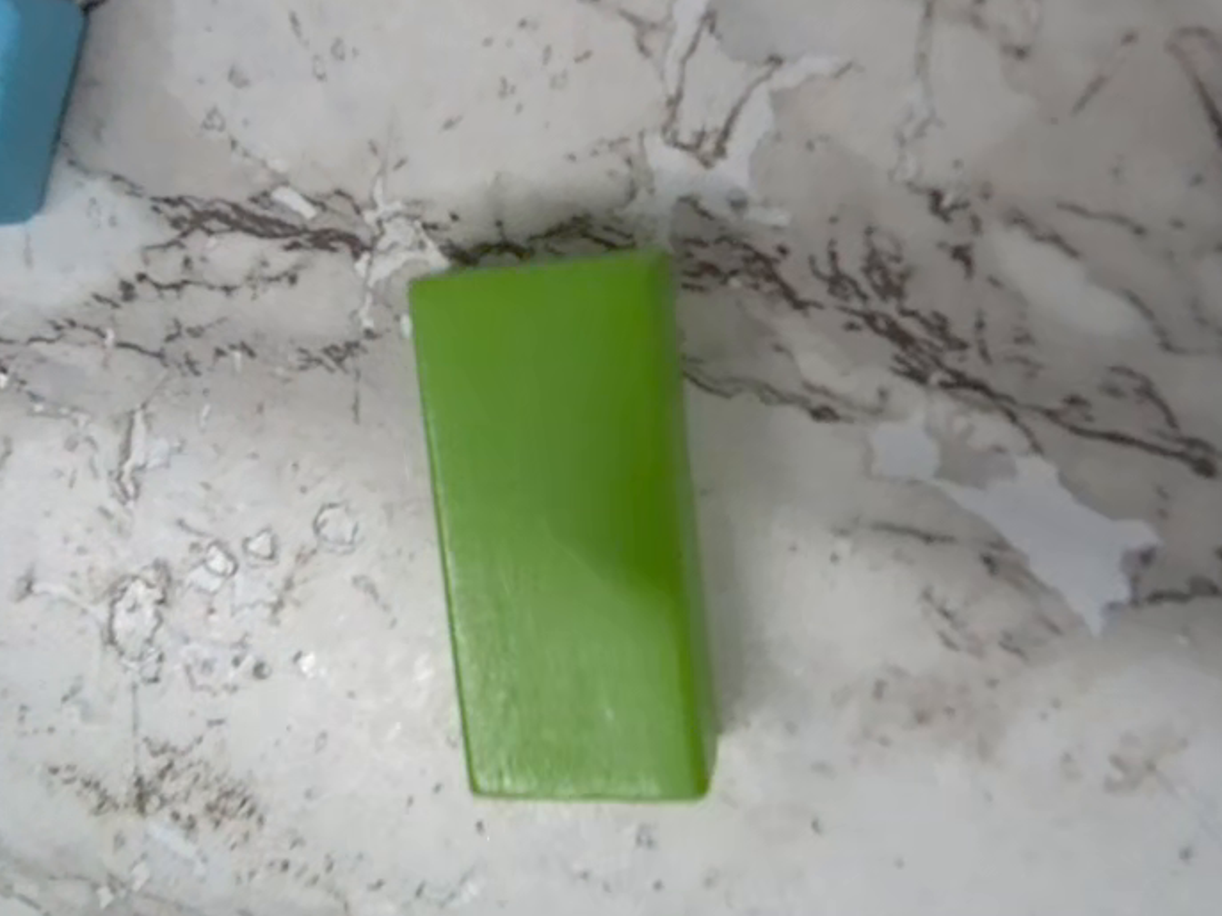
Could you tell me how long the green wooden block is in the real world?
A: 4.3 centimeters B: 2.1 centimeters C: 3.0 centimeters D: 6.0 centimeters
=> D
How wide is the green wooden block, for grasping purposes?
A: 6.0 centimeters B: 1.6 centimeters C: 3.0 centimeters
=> C
